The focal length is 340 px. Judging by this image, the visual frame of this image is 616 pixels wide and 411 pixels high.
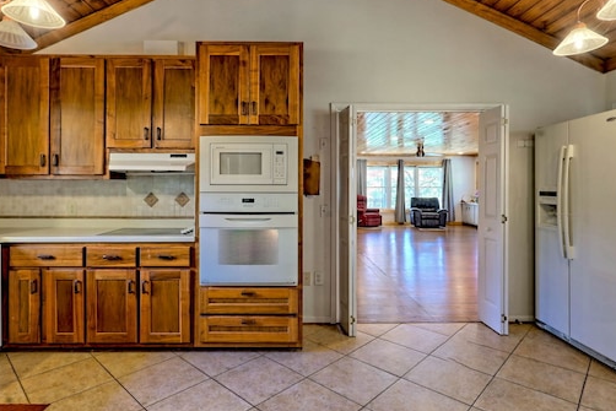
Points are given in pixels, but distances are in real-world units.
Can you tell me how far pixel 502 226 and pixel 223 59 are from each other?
277 centimetres

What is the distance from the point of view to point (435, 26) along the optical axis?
3183 millimetres

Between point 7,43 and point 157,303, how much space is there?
6.64 ft

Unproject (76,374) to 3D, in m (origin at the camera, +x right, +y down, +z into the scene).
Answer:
(-1.60, 1.16, 2.35)

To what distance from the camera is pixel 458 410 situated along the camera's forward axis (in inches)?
82.1

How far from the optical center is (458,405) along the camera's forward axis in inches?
83.9

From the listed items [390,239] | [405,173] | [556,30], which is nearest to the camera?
[556,30]

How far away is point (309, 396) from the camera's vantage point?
7.14ft

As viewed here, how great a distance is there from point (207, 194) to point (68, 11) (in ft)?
7.02

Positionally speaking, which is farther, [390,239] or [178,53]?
[390,239]

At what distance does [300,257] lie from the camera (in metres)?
2.68

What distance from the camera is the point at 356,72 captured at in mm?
3179

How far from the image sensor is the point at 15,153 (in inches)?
107

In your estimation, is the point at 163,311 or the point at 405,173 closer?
the point at 163,311

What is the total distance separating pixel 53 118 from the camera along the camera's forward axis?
272cm

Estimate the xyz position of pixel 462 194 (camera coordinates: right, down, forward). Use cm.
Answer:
(526, -41, 1168)

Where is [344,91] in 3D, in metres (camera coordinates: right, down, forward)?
(0.35, -1.11, 3.19)

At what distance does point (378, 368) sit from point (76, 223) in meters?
2.89

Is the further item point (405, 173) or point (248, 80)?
point (405, 173)

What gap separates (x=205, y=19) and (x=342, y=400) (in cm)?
334

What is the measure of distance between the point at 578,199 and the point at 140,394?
3.47m

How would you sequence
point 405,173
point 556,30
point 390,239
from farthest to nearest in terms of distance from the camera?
1. point 405,173
2. point 390,239
3. point 556,30

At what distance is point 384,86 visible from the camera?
3204mm
